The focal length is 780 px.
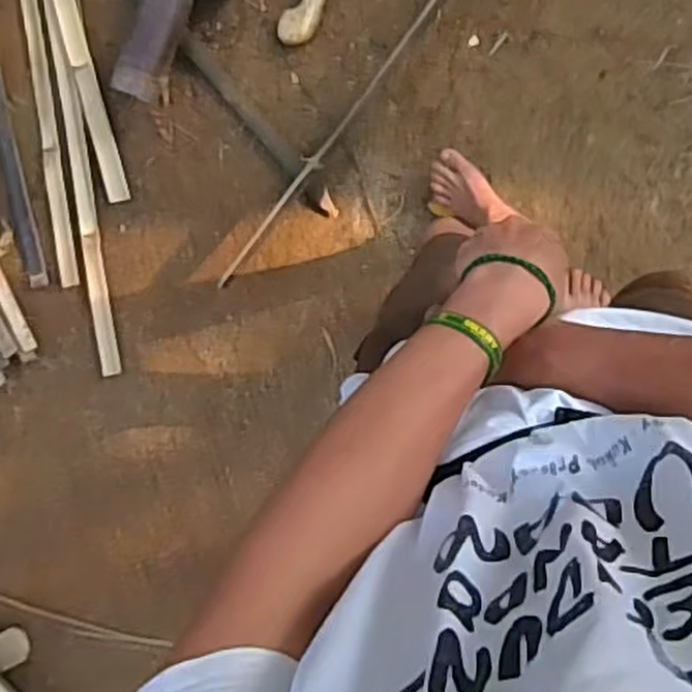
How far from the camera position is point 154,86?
4.923 ft

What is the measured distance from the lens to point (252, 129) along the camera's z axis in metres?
1.52

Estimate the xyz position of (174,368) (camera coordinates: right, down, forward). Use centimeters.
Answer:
(-33.3, 2.9, 167.5)

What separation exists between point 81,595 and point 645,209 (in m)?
1.42

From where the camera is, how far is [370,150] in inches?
57.81

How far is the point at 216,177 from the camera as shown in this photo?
1565 millimetres

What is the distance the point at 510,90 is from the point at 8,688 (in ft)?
5.25

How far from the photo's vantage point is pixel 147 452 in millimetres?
1729

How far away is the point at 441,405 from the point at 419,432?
22 millimetres

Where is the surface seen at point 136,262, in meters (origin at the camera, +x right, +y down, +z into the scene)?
(-0.412, -0.186, 1.653)

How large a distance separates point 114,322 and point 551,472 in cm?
141.2

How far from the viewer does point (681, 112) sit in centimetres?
129.3

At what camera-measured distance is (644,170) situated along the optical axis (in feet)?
4.34

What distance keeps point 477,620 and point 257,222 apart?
1295 mm

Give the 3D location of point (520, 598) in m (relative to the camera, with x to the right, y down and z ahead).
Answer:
(0.071, 0.095, 0.313)

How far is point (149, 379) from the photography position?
1696mm

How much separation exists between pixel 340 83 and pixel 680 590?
52.55 inches

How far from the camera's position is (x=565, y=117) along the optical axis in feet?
4.45
